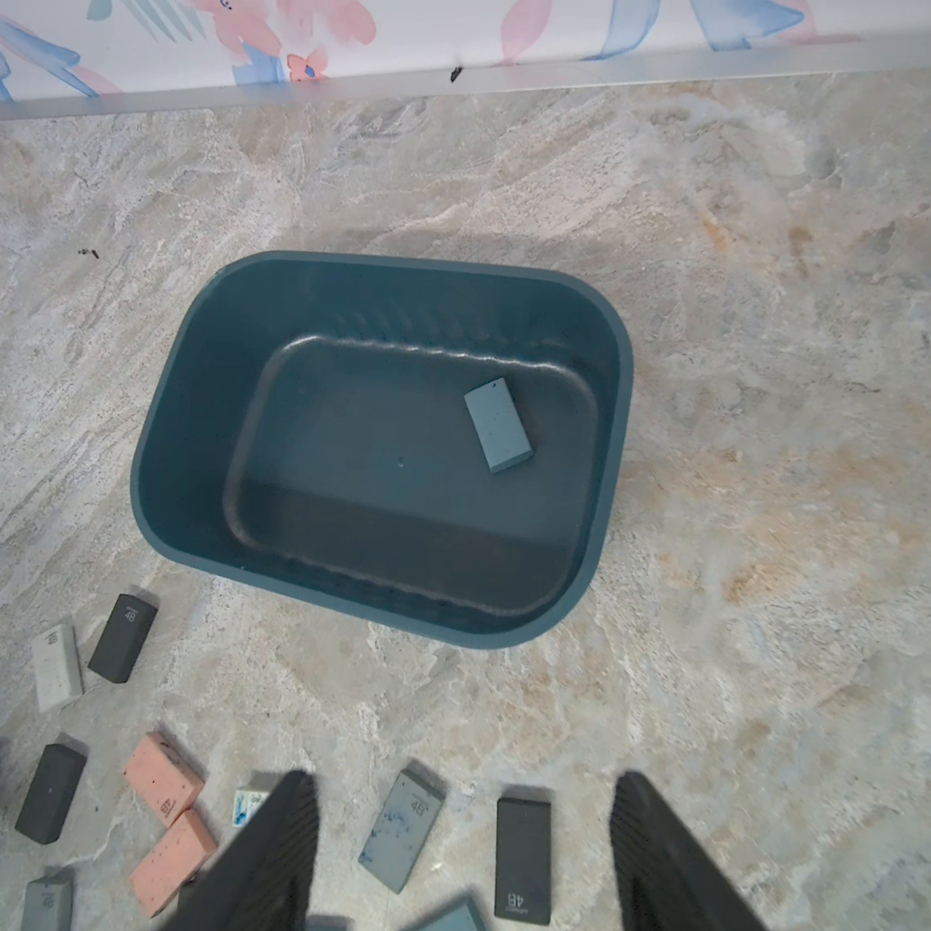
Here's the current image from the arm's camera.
<question>Follow the gripper's pointing line: does it get within 2cm of the light blue rectangular eraser at 505,446?
a: No
b: Yes</question>
<answer>a</answer>
